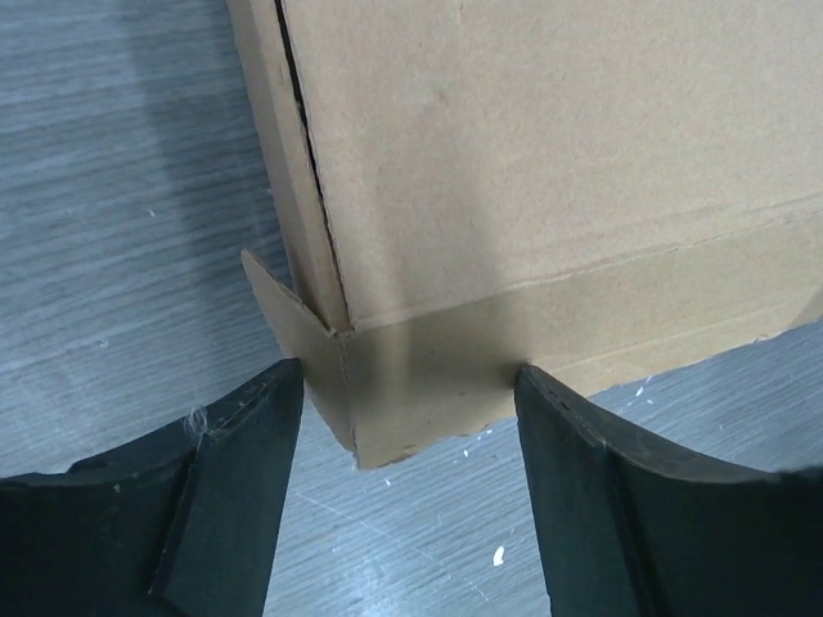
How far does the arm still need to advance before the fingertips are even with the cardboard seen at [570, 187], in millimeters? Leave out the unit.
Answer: 22
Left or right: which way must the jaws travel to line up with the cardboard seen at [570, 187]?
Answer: right
